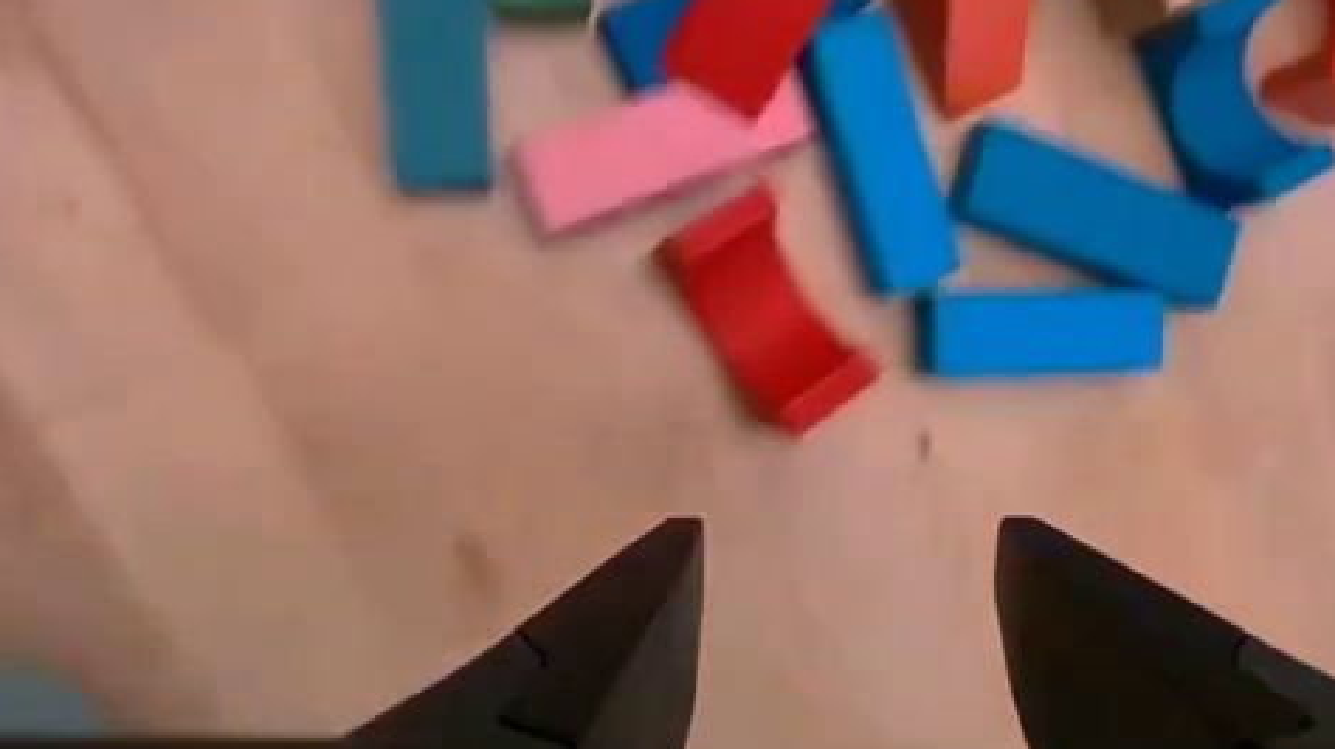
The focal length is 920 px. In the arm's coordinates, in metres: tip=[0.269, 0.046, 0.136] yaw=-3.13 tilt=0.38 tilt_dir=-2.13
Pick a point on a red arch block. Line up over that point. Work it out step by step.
Red arch block: at (764, 305)
Where the gripper would land: (690, 435)
Offset right in the picture: about 0.018 m
Offset up in the picture: about 0.036 m
Picture right, in the arm's axes = (cos(yaw), sin(yaw)) = (cos(-3.13), sin(-3.13)) = (-1.000, -0.012)
Picture up, in the arm's axes = (-sin(yaw), cos(yaw)) = (0.012, -1.000)
Move = offset right * picture right + offset up * picture up = 0.018 * (-1.000, -0.012) + 0.036 * (0.012, -1.000) = (-0.018, -0.036) m
Target = tip + move = (0.269, 0.046) + (-0.018, -0.036) = (0.251, 0.010) m
Length of the move = sqrt((-0.018)^2 + (-0.036)^2) = 0.040 m
Lined up to begin with (within 0.02 m)? 0.040 >= 0.02, so no
